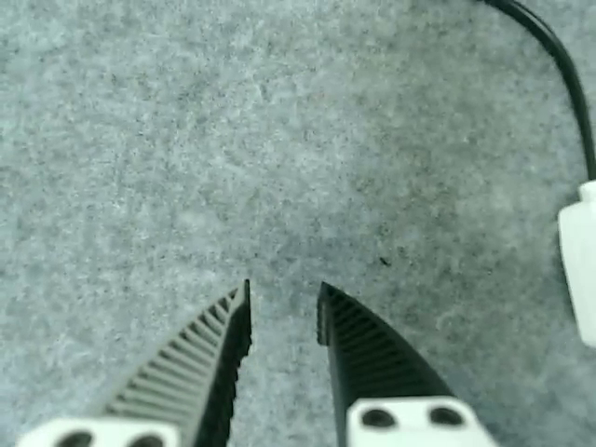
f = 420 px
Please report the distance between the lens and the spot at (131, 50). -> 15.3 centimetres
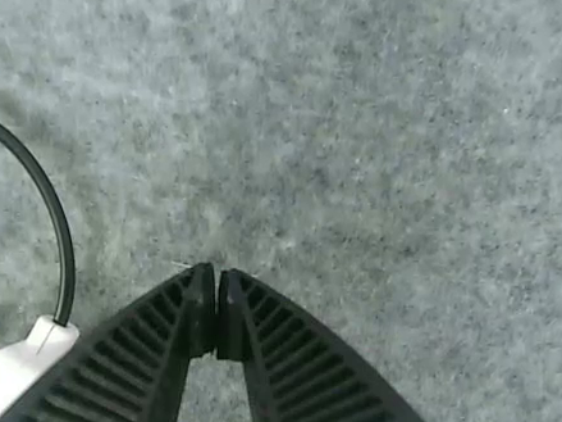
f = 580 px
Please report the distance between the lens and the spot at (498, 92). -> 16.1 centimetres
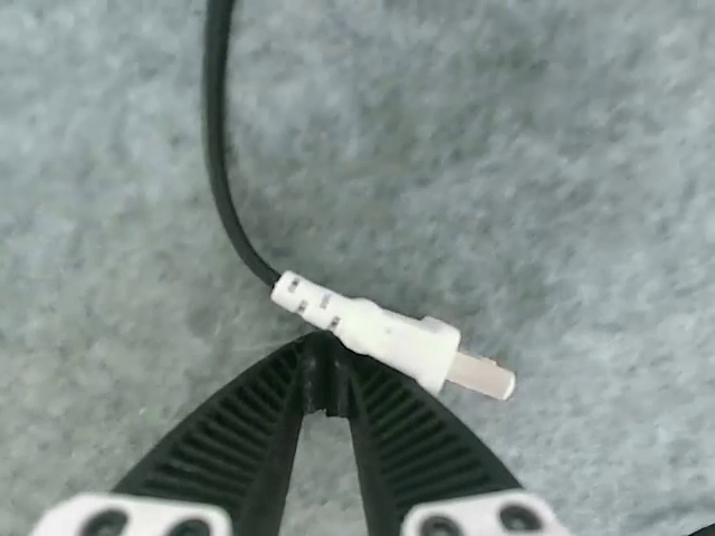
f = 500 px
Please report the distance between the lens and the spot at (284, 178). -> 11.1 centimetres
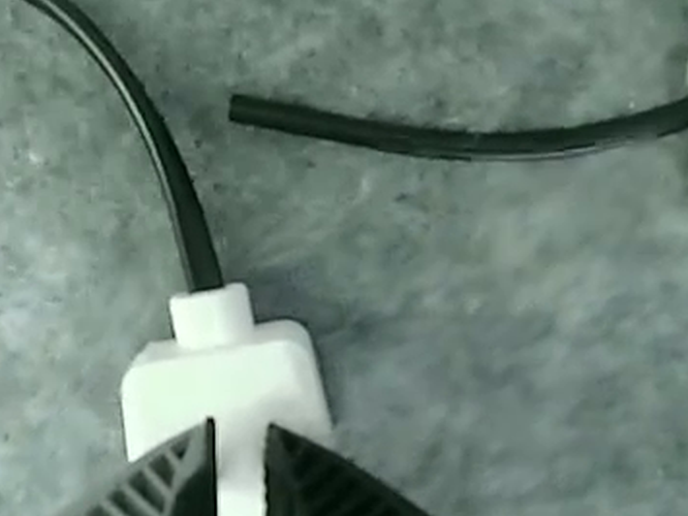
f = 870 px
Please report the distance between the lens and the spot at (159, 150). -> 11.5 centimetres
